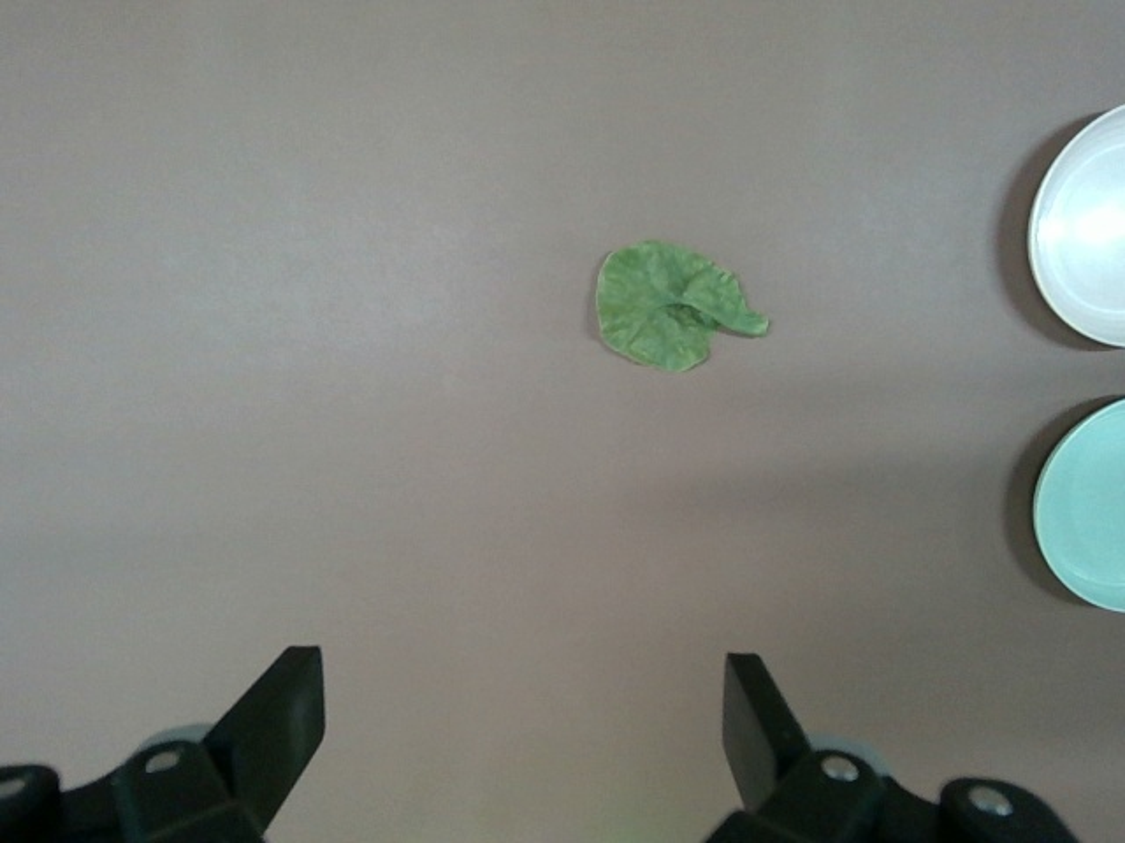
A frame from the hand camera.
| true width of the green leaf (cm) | 12.1 |
